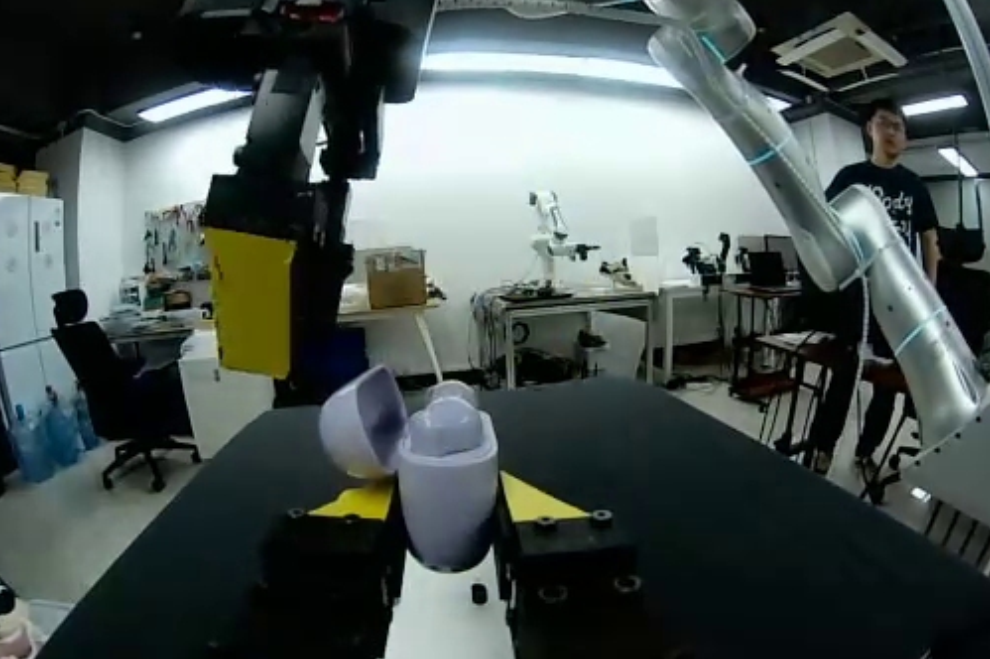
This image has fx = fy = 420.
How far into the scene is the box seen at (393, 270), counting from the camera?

approx. 2.48 meters

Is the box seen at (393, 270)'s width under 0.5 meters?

yes

